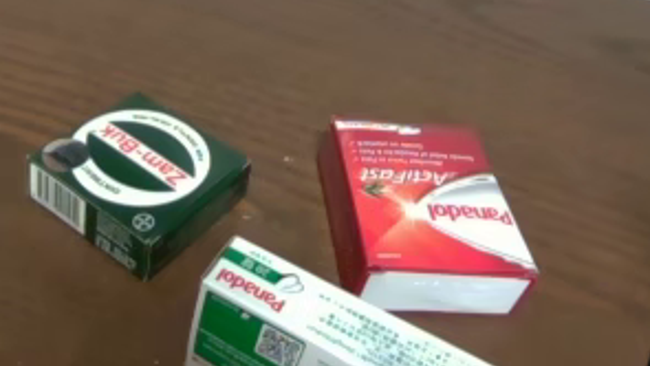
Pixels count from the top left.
From the image, the width of the green square box at <137, 179> is estimated at 7 centimeters.
In reality, the red box at <430, 245> is 8 centimeters wide.
From the lens, the green square box at <137, 179> is about 28 centimeters away.
